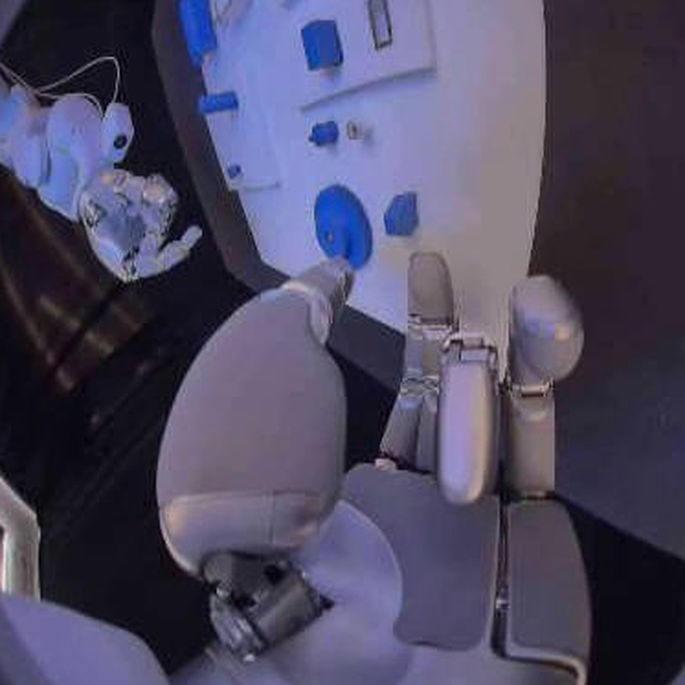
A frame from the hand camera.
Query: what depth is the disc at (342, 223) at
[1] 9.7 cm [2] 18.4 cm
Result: 2
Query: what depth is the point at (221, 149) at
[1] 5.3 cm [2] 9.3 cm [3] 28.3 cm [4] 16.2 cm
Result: 3
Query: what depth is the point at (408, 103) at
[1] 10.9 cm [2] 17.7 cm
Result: 1
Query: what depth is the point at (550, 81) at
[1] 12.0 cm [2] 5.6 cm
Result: 2
